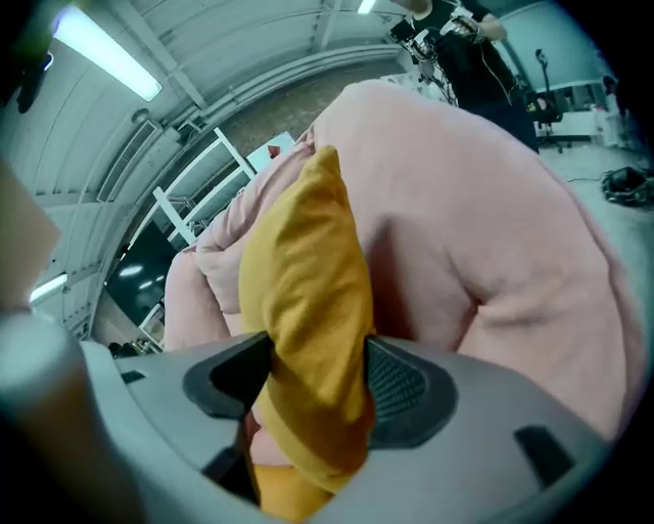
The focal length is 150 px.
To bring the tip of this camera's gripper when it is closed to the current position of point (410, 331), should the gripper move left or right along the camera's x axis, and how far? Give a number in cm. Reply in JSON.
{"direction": "right", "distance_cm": 8.4}

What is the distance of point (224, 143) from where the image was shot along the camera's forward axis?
3.927ft

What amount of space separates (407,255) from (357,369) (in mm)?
88

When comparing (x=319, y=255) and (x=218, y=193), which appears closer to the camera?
(x=319, y=255)

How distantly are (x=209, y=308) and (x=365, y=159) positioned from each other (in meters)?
0.42

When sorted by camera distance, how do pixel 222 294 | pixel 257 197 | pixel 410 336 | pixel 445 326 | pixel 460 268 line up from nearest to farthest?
pixel 460 268, pixel 445 326, pixel 410 336, pixel 257 197, pixel 222 294

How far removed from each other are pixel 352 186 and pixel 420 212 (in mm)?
85

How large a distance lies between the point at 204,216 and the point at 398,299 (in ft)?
7.62

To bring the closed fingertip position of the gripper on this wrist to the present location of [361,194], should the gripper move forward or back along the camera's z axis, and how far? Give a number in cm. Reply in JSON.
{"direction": "forward", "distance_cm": 3.6}

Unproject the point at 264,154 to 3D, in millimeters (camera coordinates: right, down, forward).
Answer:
(-570, -1102, 1343)

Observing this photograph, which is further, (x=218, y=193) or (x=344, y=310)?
(x=218, y=193)

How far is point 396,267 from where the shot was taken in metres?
0.12

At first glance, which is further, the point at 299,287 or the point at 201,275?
the point at 201,275

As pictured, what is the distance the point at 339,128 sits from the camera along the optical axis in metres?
0.15

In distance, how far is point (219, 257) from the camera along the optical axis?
282 mm

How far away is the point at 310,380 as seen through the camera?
0.08 meters

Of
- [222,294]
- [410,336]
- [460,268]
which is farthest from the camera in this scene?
[222,294]

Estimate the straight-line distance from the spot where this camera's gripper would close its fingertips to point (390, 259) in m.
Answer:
0.09

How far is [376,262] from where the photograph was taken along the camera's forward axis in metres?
0.13

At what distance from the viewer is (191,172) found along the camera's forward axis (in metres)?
1.26

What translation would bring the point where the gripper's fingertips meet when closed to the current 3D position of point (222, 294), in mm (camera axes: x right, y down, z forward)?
(-206, 18, 194)

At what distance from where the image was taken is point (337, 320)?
8.8 centimetres

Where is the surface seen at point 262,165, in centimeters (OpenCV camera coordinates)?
(-59.0, -98.4, 137.4)

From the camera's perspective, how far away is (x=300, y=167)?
8.39 inches

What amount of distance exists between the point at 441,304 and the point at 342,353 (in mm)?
78

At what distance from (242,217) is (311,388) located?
25.8 centimetres

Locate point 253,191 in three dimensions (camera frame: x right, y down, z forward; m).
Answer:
(-0.109, -0.115, 0.231)
